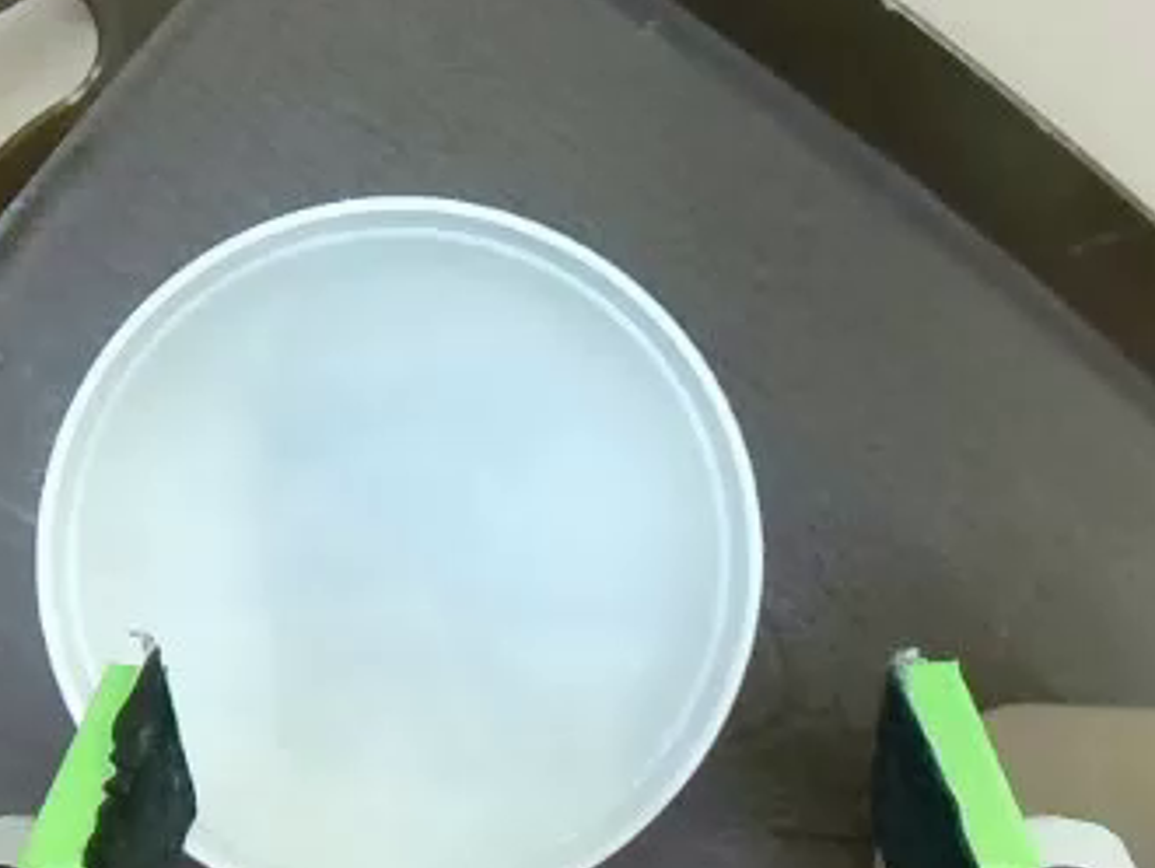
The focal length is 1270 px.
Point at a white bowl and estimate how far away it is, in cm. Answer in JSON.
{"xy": [397, 551], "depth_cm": 21.3}
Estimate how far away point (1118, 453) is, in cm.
27.0
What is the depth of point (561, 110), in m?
0.262
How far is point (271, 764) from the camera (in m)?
0.195
